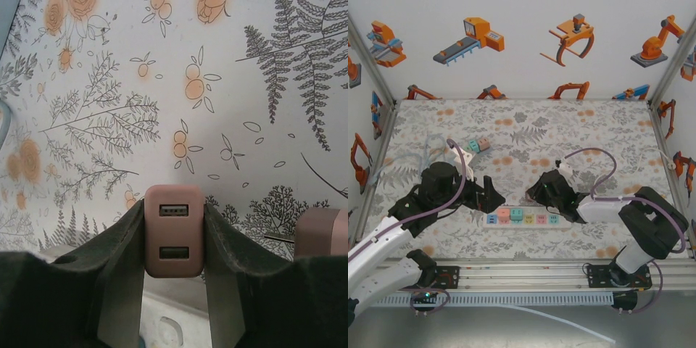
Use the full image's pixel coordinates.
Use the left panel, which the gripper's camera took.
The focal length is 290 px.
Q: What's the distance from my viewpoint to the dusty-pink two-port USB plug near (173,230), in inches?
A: ~4.8 in
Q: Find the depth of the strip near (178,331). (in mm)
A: ~154 mm
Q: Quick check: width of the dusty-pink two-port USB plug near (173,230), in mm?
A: ~24 mm
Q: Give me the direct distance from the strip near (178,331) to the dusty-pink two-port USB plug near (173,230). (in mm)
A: ~71 mm
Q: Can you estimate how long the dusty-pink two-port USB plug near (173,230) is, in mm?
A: ~40 mm
